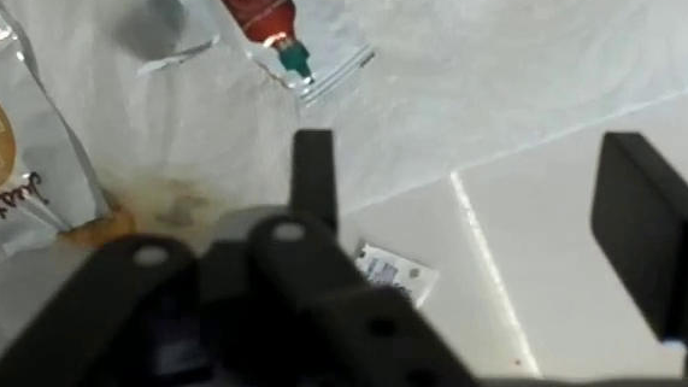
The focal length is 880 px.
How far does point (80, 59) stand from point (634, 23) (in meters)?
0.15

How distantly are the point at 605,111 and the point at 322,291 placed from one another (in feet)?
0.54

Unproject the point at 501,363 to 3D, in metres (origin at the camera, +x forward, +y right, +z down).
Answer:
(0.302, 0.052, 0.055)

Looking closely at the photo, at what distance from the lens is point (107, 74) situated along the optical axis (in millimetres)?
249

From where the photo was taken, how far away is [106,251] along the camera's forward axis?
11.8cm

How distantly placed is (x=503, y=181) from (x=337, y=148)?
0.165 ft

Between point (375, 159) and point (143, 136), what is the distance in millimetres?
69

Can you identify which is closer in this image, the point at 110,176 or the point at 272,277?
the point at 272,277

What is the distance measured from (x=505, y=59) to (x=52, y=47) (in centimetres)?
12.8

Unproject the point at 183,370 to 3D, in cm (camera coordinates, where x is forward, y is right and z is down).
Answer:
(11.8, -2.1, 2.3)

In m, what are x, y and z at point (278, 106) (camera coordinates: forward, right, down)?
(0.255, -0.019, -0.025)

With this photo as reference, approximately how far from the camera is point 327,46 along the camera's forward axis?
9.47 inches

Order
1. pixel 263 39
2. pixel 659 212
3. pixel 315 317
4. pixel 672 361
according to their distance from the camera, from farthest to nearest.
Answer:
pixel 672 361, pixel 263 39, pixel 659 212, pixel 315 317

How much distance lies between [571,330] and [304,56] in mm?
129

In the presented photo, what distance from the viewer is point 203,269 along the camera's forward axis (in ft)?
0.41

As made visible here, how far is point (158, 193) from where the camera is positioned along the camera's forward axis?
26.9cm

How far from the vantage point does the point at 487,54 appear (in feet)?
0.81

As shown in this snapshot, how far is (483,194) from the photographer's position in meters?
0.27

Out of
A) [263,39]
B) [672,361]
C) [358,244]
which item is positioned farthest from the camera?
[672,361]

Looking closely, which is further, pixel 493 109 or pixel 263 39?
pixel 493 109

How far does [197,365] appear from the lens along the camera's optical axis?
0.388ft

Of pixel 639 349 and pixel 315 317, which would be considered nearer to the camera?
pixel 315 317

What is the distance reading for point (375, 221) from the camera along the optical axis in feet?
0.90
